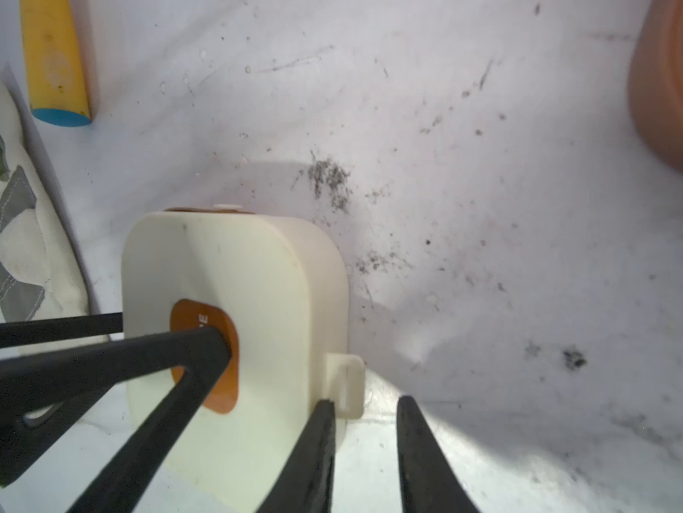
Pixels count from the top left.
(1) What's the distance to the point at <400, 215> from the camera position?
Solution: 10.1 centimetres
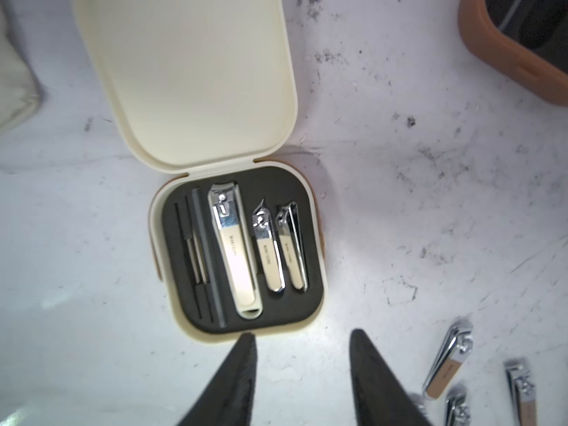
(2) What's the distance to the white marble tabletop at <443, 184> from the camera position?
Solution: 15.3 centimetres
